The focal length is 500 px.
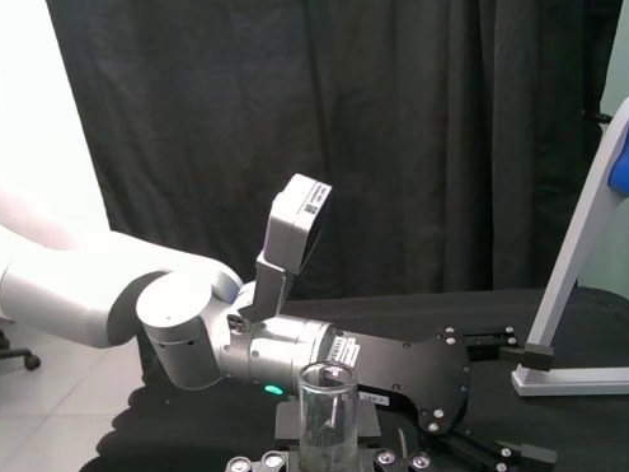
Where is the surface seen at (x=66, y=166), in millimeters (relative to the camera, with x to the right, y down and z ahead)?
(-1031, -291, 2036)

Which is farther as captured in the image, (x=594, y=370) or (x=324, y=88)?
(x=324, y=88)

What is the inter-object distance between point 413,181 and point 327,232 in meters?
0.261

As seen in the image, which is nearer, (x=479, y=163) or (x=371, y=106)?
(x=479, y=163)

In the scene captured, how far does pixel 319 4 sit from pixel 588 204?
0.834 m

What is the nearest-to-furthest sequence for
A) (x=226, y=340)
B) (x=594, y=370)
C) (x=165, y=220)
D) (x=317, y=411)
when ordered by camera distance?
(x=317, y=411)
(x=226, y=340)
(x=594, y=370)
(x=165, y=220)

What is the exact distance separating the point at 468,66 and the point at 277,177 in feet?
1.708

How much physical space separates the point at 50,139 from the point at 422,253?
1656 millimetres

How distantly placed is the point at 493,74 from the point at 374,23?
35.7 cm

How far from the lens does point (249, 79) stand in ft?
3.847

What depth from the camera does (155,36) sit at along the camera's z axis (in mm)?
1198

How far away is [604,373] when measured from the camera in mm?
490

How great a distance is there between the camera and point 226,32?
45.33 inches

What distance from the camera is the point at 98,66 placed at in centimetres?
125.7

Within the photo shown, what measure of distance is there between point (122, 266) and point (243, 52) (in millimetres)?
861

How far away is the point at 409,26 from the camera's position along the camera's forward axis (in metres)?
1.025

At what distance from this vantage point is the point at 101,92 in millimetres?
1277

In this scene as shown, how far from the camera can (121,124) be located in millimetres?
1292

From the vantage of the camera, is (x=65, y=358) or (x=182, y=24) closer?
(x=182, y=24)

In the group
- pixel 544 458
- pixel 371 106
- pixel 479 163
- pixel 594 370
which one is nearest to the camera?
pixel 544 458

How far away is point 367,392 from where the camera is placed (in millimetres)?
333

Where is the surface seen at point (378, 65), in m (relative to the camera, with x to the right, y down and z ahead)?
(0.136, -0.367, 1.085)

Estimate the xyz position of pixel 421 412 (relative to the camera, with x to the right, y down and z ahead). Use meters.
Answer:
(0.066, 0.109, 0.309)
